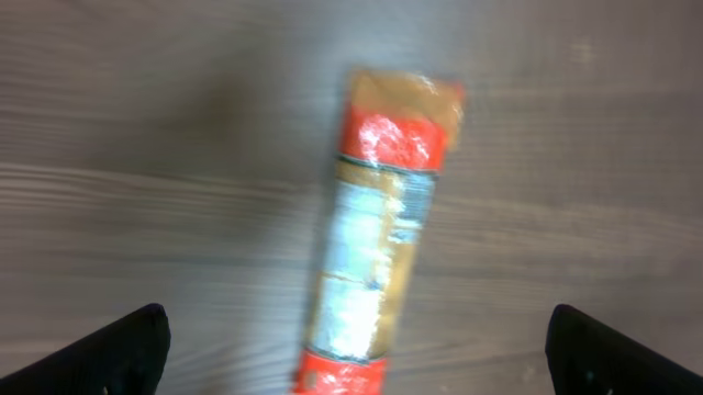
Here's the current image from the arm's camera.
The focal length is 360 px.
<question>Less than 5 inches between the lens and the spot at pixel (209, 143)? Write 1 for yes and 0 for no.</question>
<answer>0</answer>
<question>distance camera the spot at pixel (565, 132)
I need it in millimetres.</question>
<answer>328</answer>
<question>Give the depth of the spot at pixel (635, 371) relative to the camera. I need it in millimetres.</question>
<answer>58</answer>
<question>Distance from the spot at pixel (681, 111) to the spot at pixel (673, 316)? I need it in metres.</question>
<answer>0.245</answer>
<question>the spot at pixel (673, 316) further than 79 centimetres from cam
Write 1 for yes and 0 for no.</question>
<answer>0</answer>
